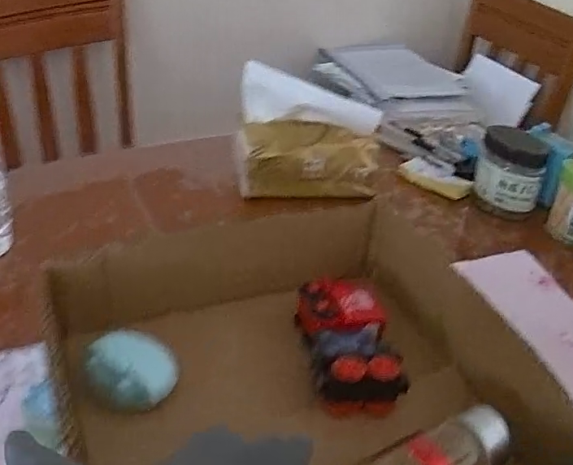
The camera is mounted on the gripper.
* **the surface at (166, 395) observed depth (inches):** 13.2
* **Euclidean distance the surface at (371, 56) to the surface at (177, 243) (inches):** 45.0
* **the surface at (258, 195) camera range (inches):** 22.7
